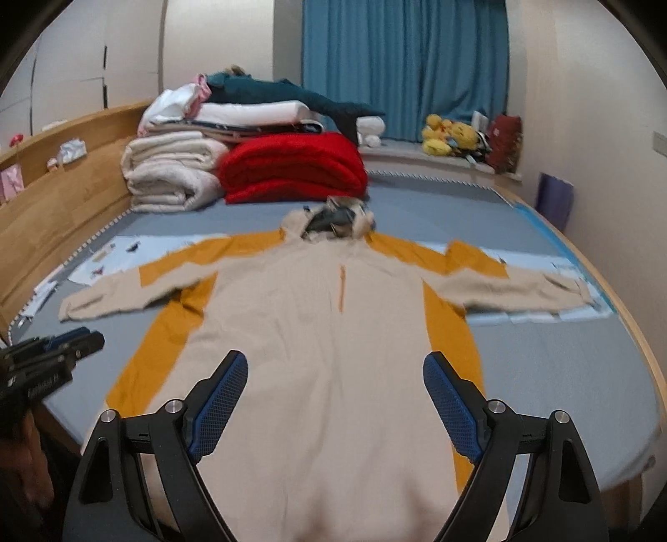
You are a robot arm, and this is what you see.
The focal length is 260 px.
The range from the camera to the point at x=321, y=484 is 9.4 inches.
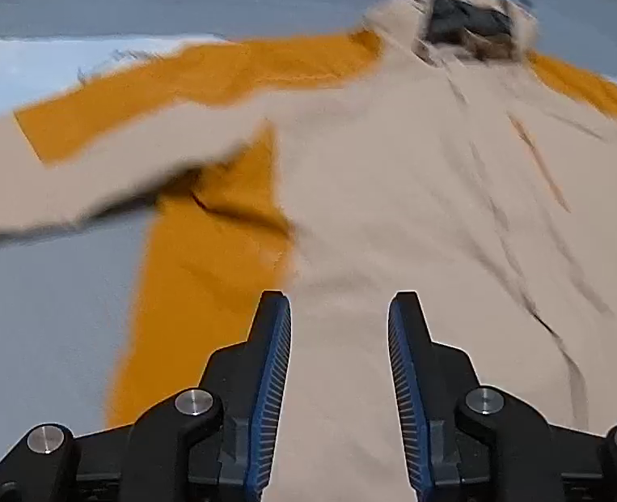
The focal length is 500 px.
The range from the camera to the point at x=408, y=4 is 22.9 inches.
